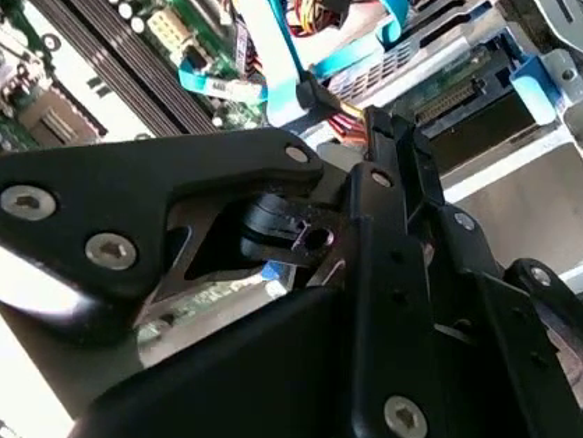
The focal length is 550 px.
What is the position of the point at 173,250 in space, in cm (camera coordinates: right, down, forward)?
(-2.0, 0.5, 9.7)

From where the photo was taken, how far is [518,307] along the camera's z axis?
0.09 metres

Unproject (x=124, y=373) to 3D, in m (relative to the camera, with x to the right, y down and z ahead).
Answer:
(-0.021, 0.019, 0.073)

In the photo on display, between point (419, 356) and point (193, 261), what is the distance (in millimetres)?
47

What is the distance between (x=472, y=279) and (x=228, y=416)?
5.5 cm

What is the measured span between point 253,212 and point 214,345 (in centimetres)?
4.0

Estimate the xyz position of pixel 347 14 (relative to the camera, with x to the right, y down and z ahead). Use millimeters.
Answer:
(30, -110, 289)

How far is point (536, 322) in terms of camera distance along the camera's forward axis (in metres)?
0.09

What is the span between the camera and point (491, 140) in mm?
164

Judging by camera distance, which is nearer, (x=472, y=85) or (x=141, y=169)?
(x=141, y=169)

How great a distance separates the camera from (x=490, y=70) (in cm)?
15.5

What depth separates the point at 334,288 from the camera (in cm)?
9.2

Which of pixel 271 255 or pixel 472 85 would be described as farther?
pixel 472 85

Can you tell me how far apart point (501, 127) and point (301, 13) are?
152 millimetres

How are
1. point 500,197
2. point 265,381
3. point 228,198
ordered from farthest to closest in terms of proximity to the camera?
point 500,197 → point 228,198 → point 265,381

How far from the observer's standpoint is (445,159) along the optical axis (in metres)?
0.17

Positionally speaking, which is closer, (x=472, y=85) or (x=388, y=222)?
(x=388, y=222)

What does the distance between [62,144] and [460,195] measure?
0.899ft

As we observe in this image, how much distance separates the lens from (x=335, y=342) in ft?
0.27

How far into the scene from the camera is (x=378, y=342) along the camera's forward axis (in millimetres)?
74

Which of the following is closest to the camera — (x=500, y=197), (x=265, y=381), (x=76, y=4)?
(x=265, y=381)

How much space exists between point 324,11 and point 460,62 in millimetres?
138

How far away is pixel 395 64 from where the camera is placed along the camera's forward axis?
19.0cm
